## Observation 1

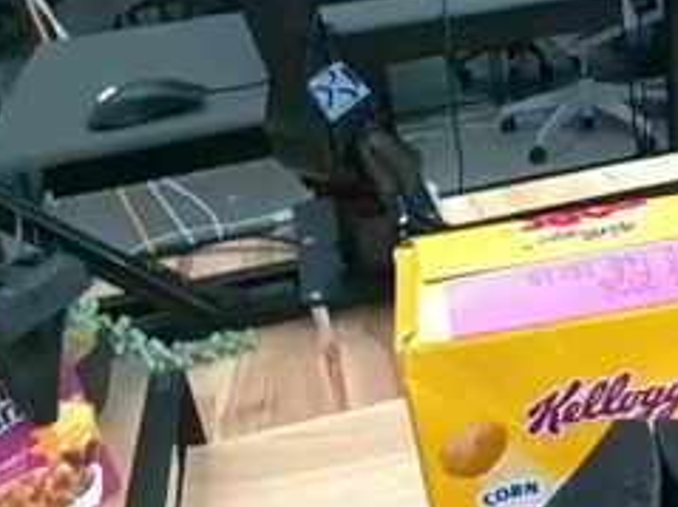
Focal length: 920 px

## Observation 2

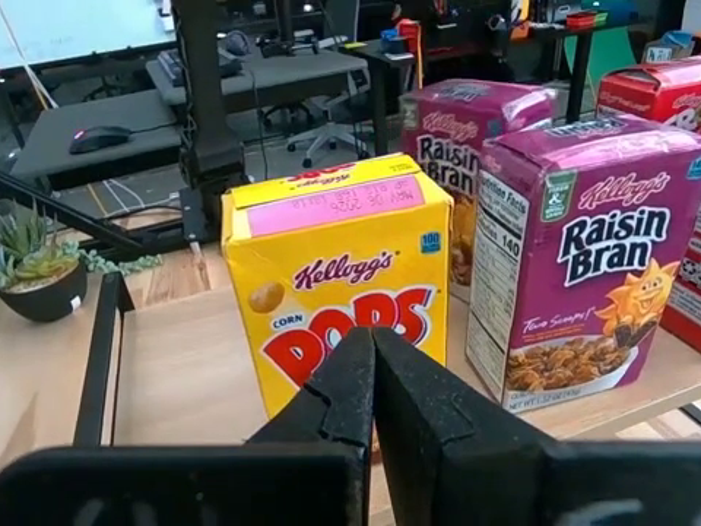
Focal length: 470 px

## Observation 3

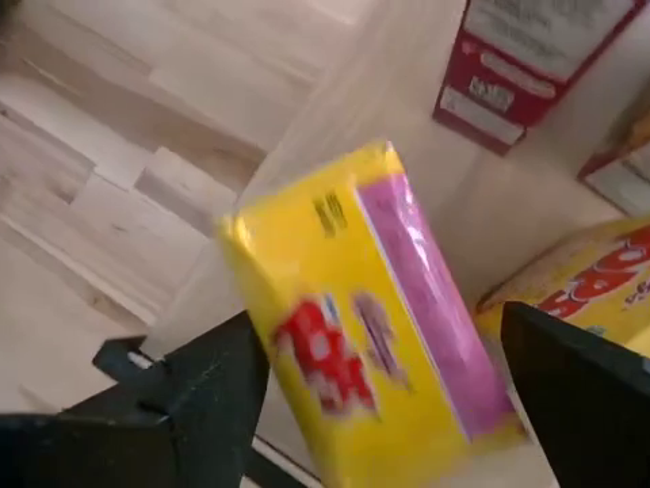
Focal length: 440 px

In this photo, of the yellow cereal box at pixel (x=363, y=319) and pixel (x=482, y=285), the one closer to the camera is the yellow cereal box at pixel (x=363, y=319).
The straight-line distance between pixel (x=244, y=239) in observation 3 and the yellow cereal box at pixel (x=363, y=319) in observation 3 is 2.8 cm.
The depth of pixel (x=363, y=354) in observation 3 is 8.3 cm.
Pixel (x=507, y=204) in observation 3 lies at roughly 20.6 cm from the camera.
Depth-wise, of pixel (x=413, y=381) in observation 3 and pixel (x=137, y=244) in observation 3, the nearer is pixel (x=413, y=381) in observation 3.
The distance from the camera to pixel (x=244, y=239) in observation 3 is 8.8 cm.
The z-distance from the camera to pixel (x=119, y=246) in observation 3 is 38.5 cm.
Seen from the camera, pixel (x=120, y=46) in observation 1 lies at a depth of 144.1 cm.
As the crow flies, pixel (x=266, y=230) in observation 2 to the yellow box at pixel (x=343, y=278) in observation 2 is 3.1 cm.
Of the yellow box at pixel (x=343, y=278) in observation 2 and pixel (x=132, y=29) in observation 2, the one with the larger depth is pixel (x=132, y=29) in observation 2.
